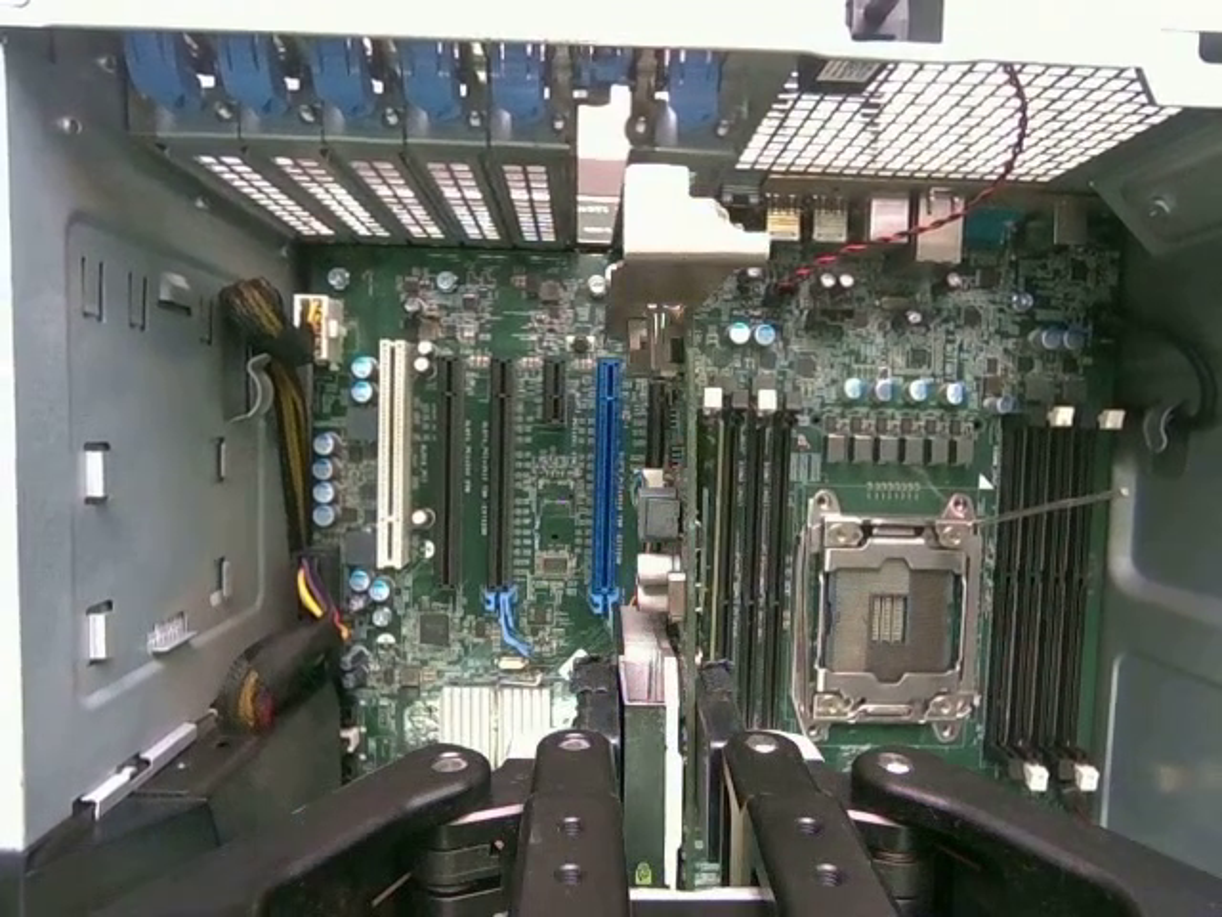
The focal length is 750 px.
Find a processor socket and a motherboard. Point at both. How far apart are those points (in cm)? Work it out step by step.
Processor socket: at (884, 583), depth ≈ 30.0 cm
Motherboard: at (842, 505), depth ≈ 30.0 cm
Offset across the image ≈ 3.6 cm
Depth offset = 30.0 − 30.0 = 0.0 cm
Total distance = √(offset across the image² + depth offset²) = √(3.6² + 0.0²) = 3.6 cm
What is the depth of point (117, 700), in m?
0.185
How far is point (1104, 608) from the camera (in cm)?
30.7
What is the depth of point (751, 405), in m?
0.291
